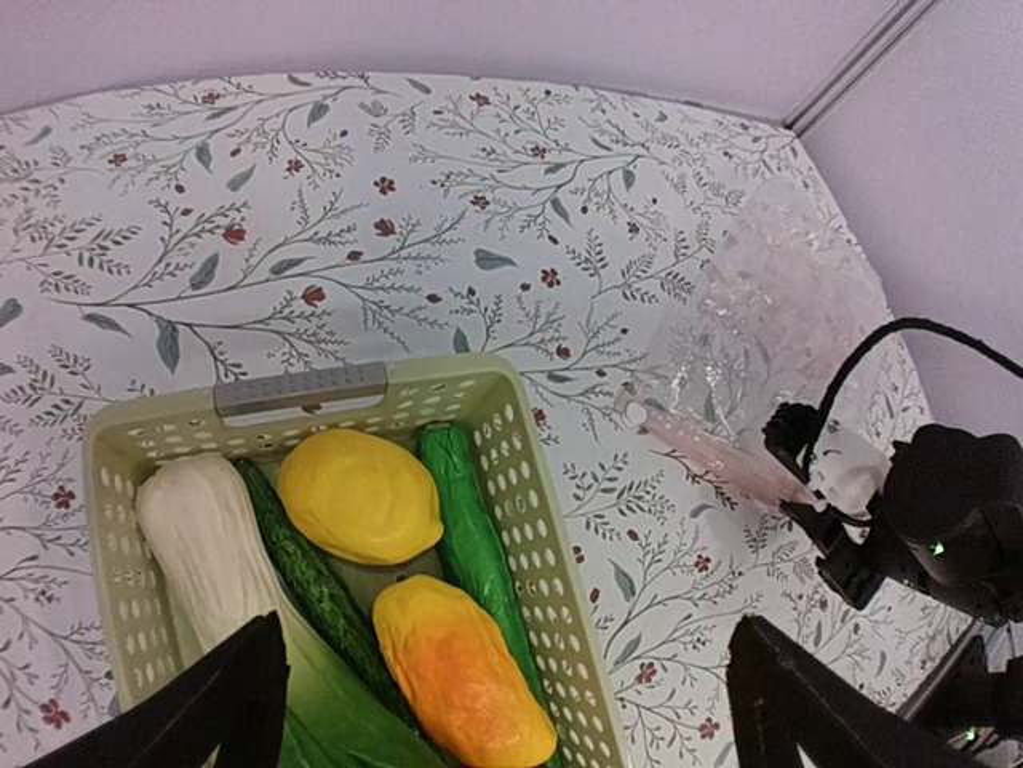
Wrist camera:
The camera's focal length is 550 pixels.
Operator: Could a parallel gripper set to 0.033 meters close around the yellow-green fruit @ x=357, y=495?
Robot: no
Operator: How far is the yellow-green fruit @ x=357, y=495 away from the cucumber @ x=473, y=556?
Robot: Looks like 0.075 meters.
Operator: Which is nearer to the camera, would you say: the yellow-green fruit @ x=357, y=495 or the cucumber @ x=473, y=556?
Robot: The yellow-green fruit, I think.
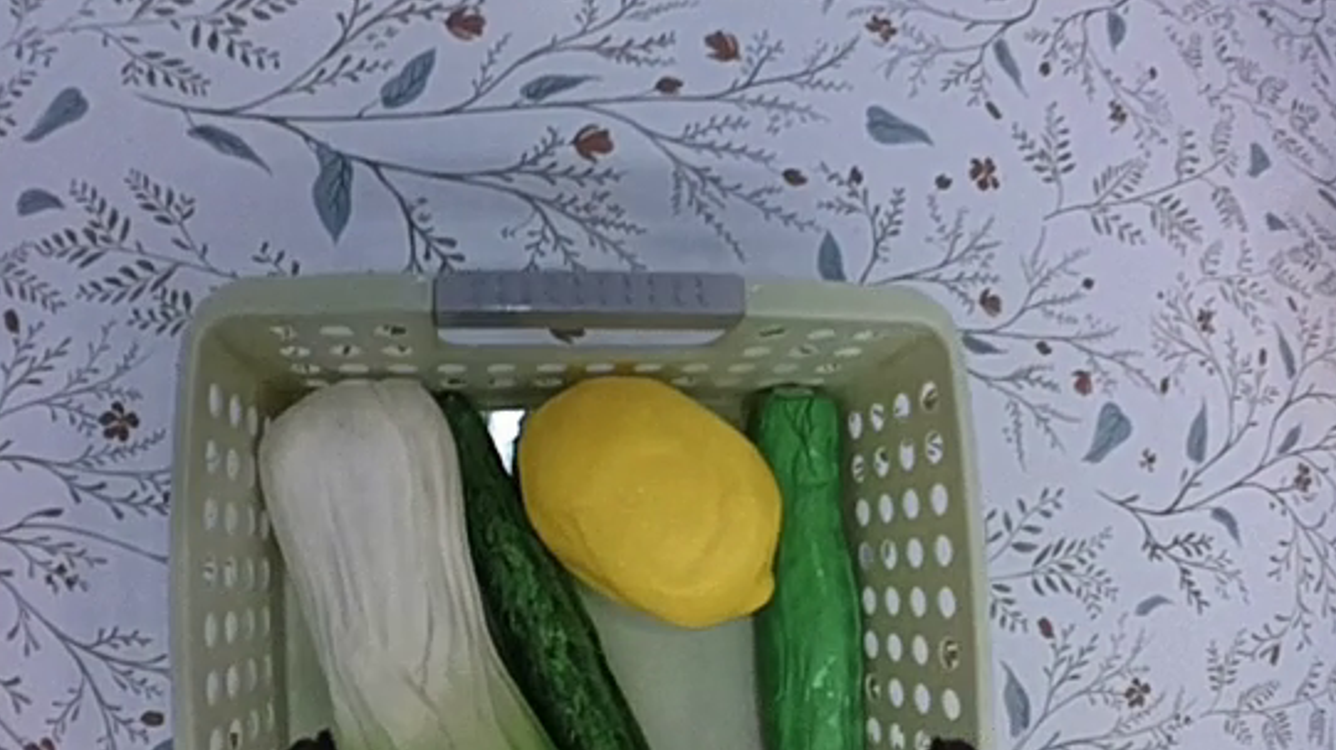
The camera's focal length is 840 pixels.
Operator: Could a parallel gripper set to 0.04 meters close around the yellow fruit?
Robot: no
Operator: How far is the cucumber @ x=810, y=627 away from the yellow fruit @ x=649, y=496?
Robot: Looks like 0.075 meters.
